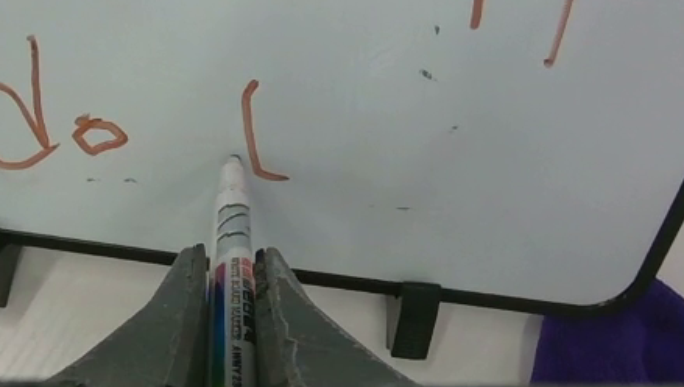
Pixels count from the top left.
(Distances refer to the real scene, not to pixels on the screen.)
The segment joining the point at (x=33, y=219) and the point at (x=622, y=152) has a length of 192 millimeters.
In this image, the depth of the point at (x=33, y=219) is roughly 223 millimeters.
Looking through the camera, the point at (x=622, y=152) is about 216 millimeters away.
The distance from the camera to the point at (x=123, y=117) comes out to 202 millimeters.
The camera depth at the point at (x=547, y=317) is 266 millimeters.
